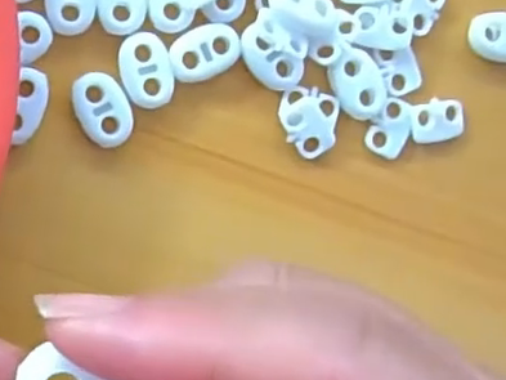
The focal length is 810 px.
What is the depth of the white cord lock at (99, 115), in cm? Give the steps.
Edge pixels: (103, 72), (103, 148)
Real size ~ 2.2 cm
Size in the image = 148 - 72 = 76 px
Depth = focal length * real size / size in the image = 810 * 2.2 / 76 = 23.4 cm
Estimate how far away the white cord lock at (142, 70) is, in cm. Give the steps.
Edge pixels: (146, 31), (146, 109)
Real size ~ 2.3 cm
Size in the image = 109 - 31 = 78 px
Depth = focal length * real size / size in the image = 810 * 2.3 / 78 = 23.9 cm
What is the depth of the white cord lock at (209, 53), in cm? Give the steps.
Edge pixels: (169, 53), (241, 53)
Real size ~ 2.1 cm
Size in the image = 241 - 169 = 72 px
Depth = focal length * real size / size in the image = 810 * 2.1 / 72 = 23.6 cm
